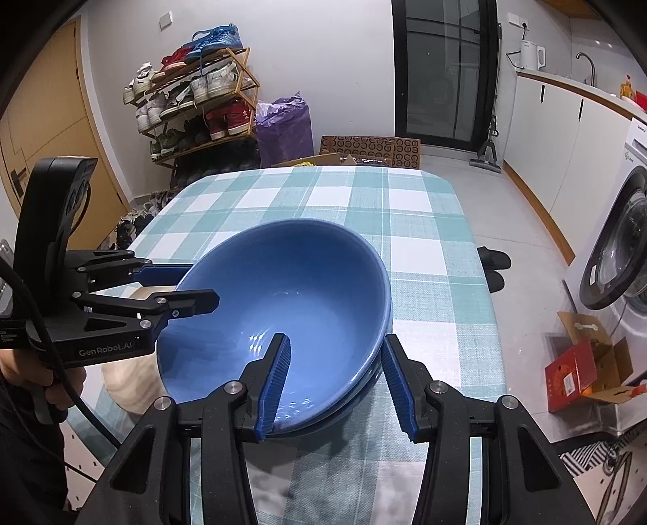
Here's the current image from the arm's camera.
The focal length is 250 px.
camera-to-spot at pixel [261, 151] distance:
93.3 cm.
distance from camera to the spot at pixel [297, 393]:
17.1 cm.
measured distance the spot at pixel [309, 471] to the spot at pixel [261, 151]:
109.0 cm.
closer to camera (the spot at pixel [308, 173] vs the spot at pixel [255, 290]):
The spot at pixel [255, 290].
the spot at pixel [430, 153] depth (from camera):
164.9 cm.
